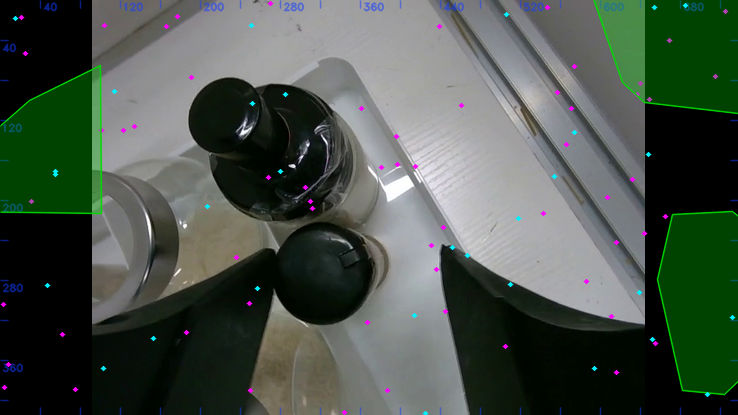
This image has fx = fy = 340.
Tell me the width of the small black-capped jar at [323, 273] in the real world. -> Approximately 1.5 inches.
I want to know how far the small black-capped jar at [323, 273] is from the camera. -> 5.3 inches from the camera.
